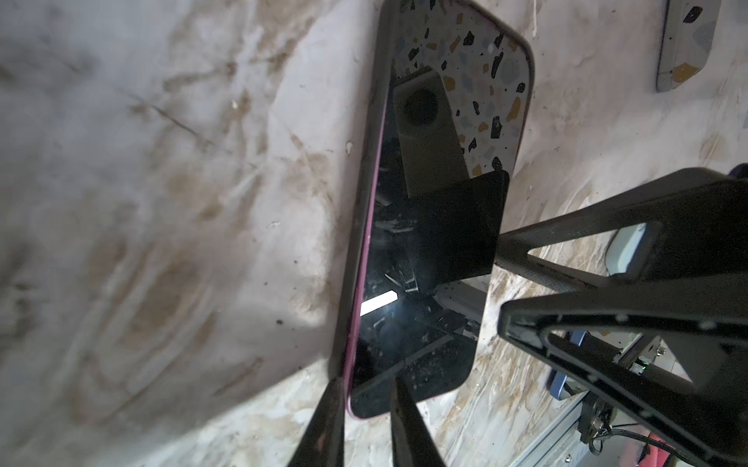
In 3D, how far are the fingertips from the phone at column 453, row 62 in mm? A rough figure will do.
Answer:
~119 mm
